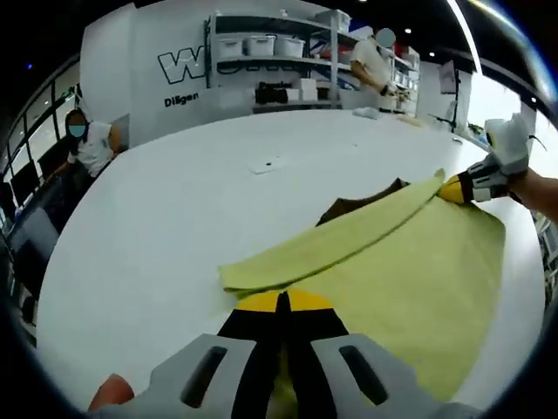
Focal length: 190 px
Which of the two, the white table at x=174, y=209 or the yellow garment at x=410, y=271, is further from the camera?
white table
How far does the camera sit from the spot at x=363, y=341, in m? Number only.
0.054
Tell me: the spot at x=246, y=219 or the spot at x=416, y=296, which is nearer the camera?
spot at x=416, y=296
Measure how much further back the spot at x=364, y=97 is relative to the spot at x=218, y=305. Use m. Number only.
0.994
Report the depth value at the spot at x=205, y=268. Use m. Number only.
0.145
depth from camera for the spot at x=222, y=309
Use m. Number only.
0.116
